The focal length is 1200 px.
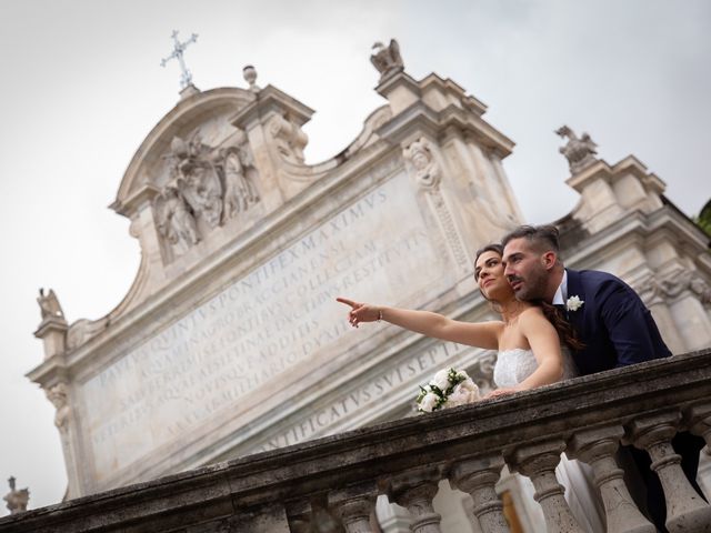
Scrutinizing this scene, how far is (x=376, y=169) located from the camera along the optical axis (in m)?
19.0

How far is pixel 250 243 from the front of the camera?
20125 millimetres

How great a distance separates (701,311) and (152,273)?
33.1ft

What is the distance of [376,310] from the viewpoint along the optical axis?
237 inches

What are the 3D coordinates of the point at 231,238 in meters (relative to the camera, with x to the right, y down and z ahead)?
(-2.12, -0.49, 20.62)

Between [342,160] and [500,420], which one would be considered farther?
[342,160]

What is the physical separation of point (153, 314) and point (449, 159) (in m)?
6.33

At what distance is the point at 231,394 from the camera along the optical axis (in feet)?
65.0

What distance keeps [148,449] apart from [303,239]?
183 inches

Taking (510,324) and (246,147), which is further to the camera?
(246,147)

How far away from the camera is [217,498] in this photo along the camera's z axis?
14.7ft

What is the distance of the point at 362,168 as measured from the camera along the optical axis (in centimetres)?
1912

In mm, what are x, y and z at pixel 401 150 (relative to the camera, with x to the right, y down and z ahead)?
(713, -1795, 18609)

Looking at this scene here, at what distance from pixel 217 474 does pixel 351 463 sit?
51cm

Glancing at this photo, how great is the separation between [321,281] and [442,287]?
2489 millimetres

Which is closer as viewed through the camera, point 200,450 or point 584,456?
point 584,456

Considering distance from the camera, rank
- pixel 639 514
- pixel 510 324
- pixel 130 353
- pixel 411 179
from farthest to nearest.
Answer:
pixel 130 353, pixel 411 179, pixel 510 324, pixel 639 514

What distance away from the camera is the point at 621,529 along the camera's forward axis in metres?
4.49

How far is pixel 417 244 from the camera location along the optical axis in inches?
715

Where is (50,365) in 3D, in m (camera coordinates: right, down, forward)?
(-5.60, 1.83, 22.09)

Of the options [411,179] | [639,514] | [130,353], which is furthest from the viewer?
[130,353]

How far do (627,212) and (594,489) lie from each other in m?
12.2

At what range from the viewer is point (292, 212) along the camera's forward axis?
64.8 feet
